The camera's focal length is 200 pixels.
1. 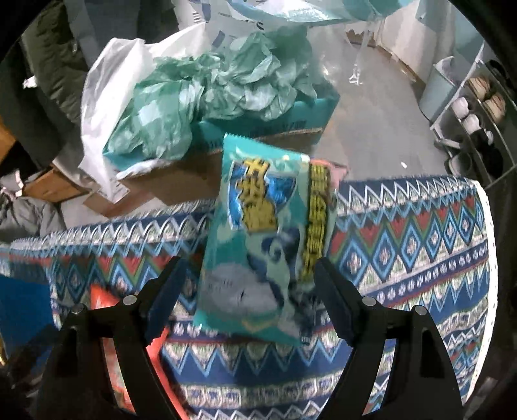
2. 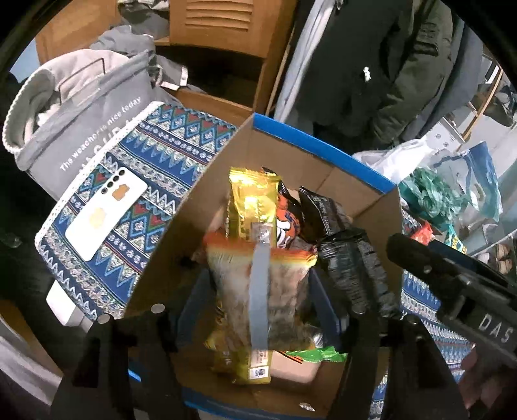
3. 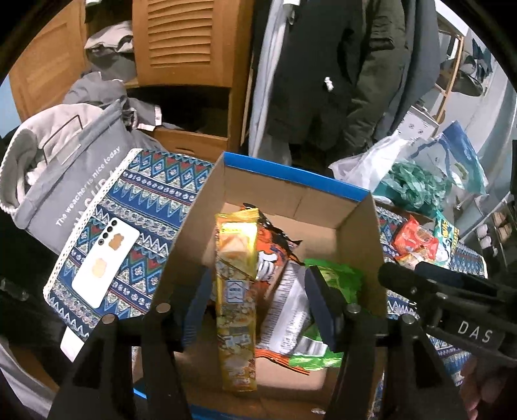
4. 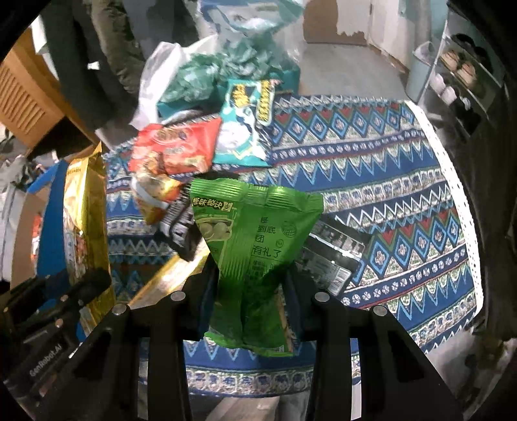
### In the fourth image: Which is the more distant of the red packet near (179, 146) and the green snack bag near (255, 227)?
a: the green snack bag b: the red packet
b

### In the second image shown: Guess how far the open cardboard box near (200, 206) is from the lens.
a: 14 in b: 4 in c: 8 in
c

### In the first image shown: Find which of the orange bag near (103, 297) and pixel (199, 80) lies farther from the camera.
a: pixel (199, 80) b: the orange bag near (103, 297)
a

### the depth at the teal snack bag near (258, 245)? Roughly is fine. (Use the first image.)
5 in

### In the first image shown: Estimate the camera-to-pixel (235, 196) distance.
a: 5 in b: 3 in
a

